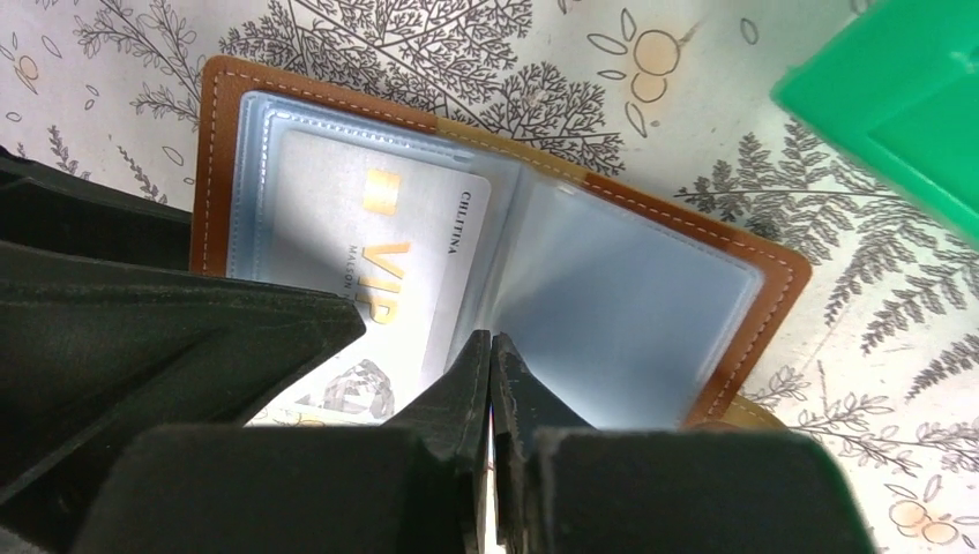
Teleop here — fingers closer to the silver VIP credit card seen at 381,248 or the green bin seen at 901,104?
The silver VIP credit card

